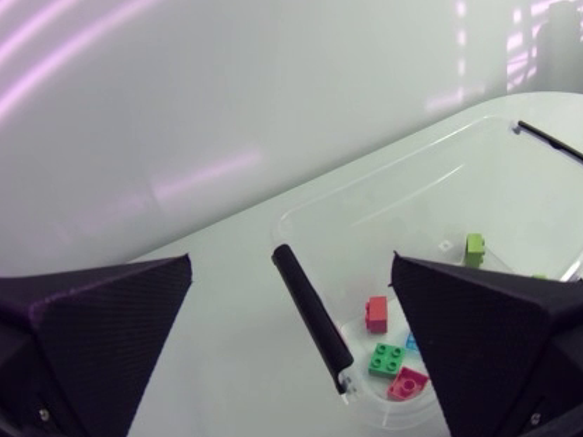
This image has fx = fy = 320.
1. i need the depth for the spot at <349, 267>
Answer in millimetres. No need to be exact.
305mm.
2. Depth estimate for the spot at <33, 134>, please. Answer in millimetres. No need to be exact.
365mm.
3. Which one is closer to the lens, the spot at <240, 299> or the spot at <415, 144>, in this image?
The spot at <240, 299>.
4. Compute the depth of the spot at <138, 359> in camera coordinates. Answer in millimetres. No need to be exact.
71mm.
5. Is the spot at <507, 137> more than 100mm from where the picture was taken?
Yes.
